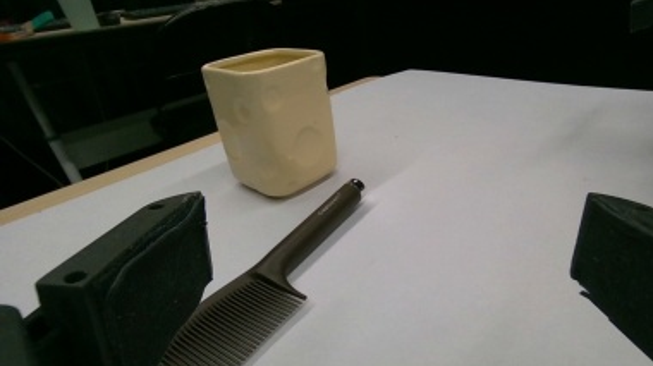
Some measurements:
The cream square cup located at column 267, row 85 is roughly 9.8 cm across.
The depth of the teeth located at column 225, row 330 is 19.9 cm.
